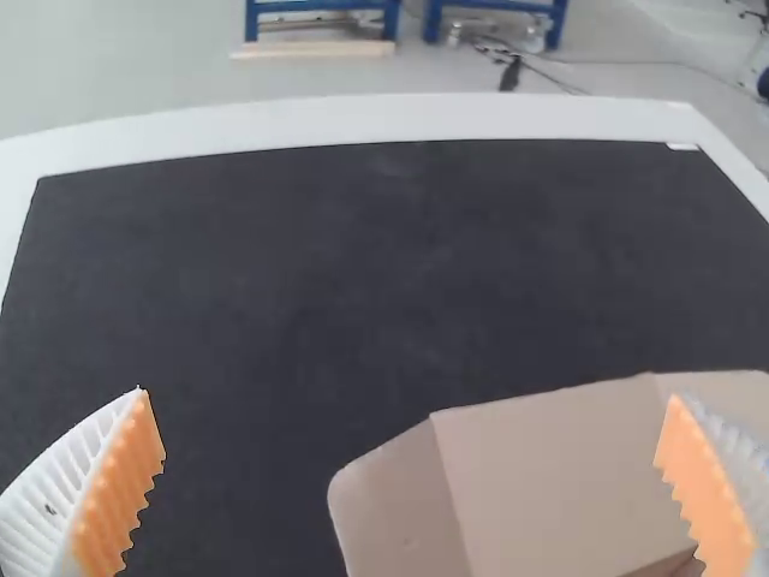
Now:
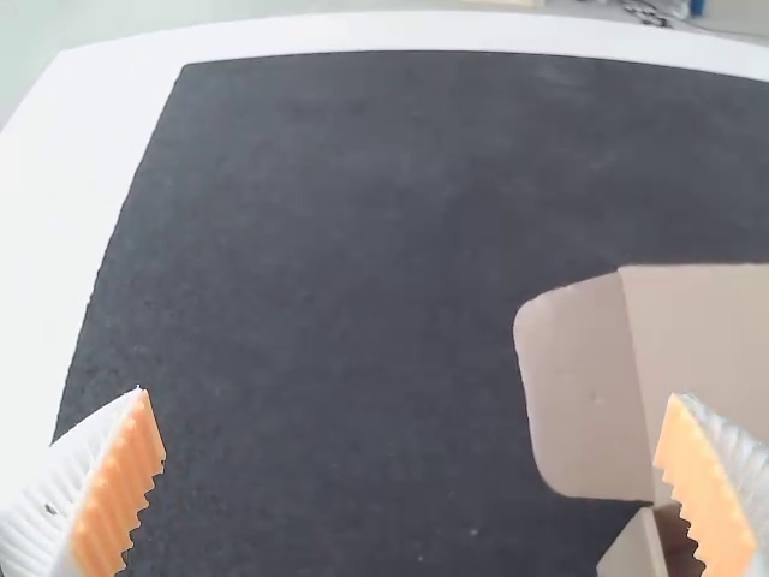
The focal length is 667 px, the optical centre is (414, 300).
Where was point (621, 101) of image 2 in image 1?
[456, 188]
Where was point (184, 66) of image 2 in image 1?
[39, 180]
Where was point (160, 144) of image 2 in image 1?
[21, 272]
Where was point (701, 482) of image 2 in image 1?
out of view
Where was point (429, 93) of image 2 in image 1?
[264, 200]
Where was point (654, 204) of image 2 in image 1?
[487, 301]
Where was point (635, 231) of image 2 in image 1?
[467, 334]
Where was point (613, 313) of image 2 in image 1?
[427, 462]
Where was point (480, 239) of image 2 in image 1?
[314, 360]
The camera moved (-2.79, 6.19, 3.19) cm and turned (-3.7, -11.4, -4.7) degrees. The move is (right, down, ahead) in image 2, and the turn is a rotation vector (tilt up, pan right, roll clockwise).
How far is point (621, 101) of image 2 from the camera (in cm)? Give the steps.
Same point in image 1: (456, 188)
Lens distortion: too large to triangulate
Depth by eye ≈ 71.9 cm
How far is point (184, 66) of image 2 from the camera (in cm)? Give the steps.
Same point in image 1: (39, 180)
Lens distortion: too large to triangulate
Depth by eye ≈ 76.0 cm
